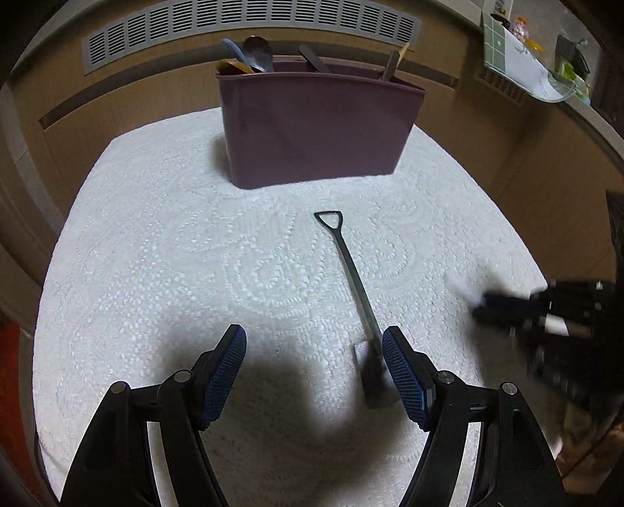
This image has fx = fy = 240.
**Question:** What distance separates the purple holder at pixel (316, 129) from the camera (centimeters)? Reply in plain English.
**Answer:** The camera sees the purple holder at pixel (316, 129) at a depth of 17.6 cm.

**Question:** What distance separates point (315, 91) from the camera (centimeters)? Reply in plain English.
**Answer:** The camera sees point (315, 91) at a depth of 14.5 cm.

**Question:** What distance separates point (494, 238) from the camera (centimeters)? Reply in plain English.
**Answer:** The camera sees point (494, 238) at a depth of 21.7 cm.

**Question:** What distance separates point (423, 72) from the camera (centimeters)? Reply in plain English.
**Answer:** The camera sees point (423, 72) at a depth of 34.4 cm.

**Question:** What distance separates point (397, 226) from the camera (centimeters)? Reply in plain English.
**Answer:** The camera sees point (397, 226) at a depth of 20.1 cm.

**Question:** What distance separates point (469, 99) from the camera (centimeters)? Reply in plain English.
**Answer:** The camera sees point (469, 99) at a depth of 39.7 cm.

